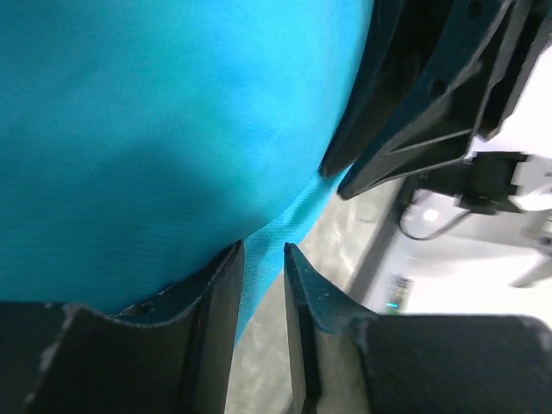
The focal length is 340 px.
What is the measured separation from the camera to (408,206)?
0.534 meters

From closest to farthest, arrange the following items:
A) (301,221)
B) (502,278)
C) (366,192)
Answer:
(301,221), (366,192), (502,278)

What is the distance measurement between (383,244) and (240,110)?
44.0 cm

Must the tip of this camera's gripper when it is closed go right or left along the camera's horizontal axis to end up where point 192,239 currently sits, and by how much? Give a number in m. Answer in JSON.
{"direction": "left", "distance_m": 0.025}

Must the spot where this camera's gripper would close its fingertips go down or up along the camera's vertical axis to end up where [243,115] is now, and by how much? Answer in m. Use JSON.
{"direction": "up", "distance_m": 0.053}

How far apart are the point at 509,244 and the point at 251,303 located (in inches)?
47.40

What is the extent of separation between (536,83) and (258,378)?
28.33 inches

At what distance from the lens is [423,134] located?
0.186 meters

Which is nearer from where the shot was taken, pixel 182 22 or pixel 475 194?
pixel 182 22

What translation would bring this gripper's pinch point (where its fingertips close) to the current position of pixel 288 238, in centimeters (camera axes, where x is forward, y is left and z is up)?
(3.7, -1.3, 0.2)

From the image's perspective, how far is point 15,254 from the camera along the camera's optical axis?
80 millimetres

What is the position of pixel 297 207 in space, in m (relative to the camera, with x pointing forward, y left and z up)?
(0.190, -0.013, 0.001)

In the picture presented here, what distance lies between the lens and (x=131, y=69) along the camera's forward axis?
90mm

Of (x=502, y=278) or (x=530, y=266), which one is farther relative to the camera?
(x=502, y=278)

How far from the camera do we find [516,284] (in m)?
1.061

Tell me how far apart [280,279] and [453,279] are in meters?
1.332

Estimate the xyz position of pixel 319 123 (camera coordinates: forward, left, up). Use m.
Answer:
(0.169, -0.022, 0.043)

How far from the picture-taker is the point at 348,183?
0.643ft

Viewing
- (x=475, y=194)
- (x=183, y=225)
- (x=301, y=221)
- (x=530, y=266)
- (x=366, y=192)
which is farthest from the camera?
(x=530, y=266)

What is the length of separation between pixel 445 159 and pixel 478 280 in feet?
4.152

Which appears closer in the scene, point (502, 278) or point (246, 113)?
point (246, 113)

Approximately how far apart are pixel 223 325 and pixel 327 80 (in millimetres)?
119

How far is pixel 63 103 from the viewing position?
79mm

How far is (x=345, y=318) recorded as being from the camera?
0.070m

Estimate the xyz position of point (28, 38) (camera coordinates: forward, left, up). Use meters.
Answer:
(0.070, 0.052, 0.036)

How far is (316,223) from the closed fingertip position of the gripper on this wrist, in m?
0.109

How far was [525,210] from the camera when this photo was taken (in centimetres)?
45.6
